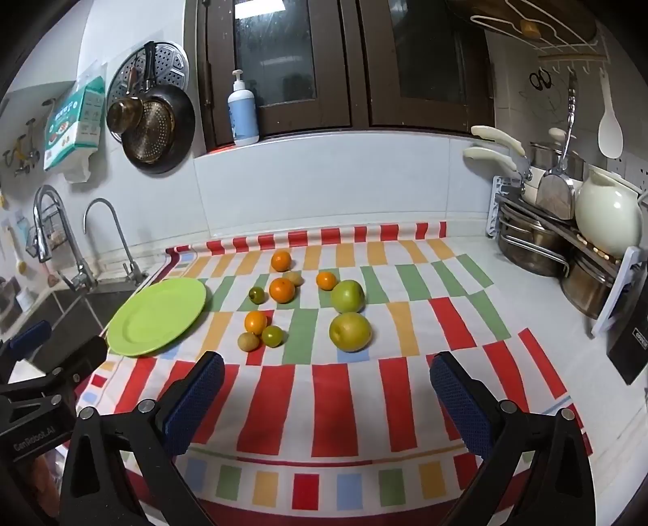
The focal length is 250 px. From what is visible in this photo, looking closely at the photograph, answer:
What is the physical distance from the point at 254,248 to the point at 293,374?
0.37 m

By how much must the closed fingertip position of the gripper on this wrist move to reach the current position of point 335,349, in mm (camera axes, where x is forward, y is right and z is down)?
(179, 10, 54)

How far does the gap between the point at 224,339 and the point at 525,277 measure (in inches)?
22.48

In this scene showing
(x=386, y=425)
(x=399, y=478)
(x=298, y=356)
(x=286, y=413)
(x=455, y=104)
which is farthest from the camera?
(x=455, y=104)

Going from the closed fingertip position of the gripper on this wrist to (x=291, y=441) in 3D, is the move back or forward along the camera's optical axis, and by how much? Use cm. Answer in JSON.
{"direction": "forward", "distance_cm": 7.6}

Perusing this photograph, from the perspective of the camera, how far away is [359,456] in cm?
18.7

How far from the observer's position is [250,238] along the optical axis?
0.56 meters

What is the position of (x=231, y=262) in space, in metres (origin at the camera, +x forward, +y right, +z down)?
(0.538, -0.218, -0.036)

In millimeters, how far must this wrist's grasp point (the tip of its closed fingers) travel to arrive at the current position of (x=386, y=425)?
149

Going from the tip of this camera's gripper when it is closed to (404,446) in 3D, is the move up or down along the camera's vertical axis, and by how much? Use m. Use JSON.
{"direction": "down", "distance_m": 0.123}

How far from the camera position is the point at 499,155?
0.40m

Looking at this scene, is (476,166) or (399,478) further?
(476,166)

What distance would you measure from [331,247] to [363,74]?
43.0 centimetres

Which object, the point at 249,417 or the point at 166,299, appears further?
the point at 166,299

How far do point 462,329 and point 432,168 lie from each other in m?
0.38

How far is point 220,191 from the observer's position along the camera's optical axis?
1.708 feet

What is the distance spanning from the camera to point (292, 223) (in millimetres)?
569

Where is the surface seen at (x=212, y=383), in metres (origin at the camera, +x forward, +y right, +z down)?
(0.088, -0.047, 0.043)

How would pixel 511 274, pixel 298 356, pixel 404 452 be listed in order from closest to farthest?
pixel 404 452 < pixel 298 356 < pixel 511 274

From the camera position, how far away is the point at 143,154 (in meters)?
0.41

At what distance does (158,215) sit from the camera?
541 millimetres

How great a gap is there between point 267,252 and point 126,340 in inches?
14.25

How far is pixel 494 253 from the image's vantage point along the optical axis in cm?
49.0

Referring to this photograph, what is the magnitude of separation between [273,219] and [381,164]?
27.7 centimetres

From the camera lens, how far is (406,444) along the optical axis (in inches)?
7.52

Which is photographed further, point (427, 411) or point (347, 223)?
point (347, 223)

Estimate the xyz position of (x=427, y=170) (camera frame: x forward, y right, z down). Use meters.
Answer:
(0.498, 0.228, -0.247)
